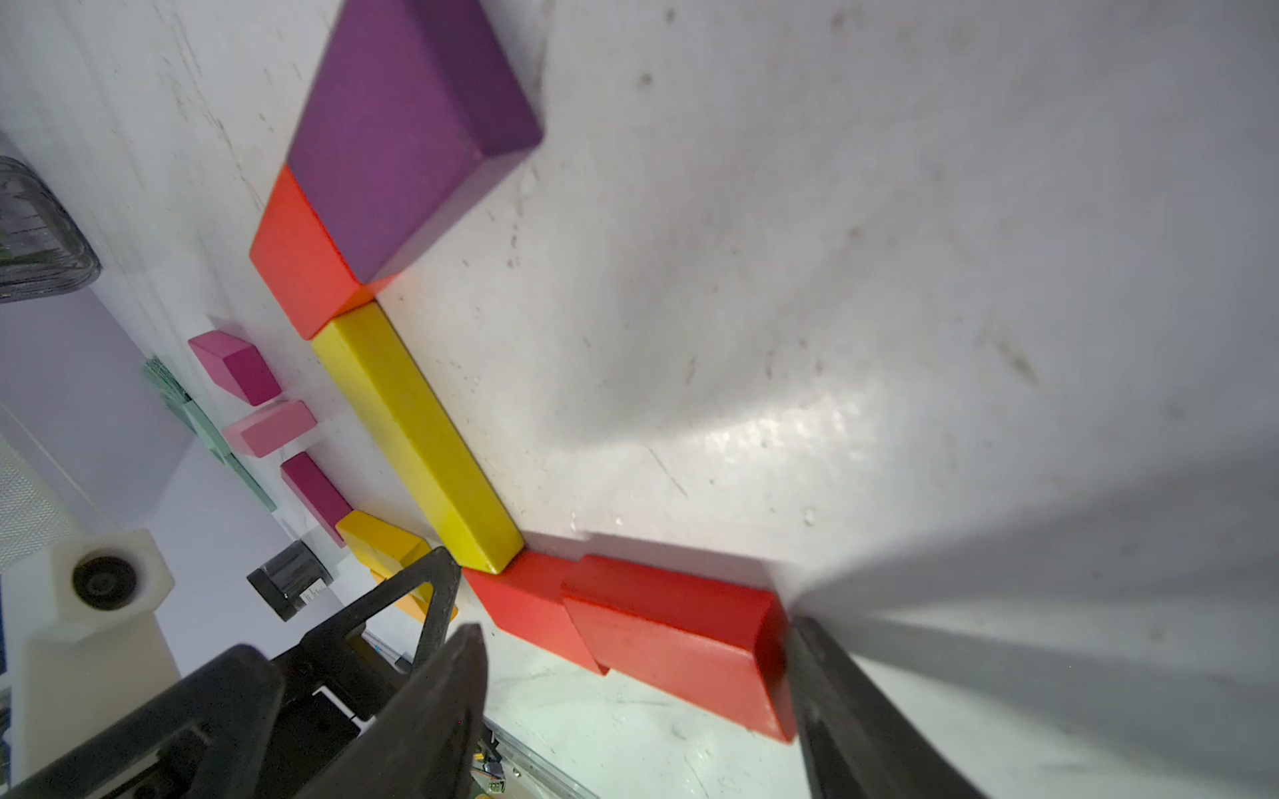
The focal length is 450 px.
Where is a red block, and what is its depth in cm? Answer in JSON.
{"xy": [690, 634], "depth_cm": 9.9}
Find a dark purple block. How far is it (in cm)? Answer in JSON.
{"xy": [420, 123], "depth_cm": 6.9}
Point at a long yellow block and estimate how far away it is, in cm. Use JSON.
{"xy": [366, 359], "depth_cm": 13.0}
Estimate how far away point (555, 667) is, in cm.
21.1
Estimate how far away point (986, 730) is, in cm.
8.3
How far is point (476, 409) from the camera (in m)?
0.133
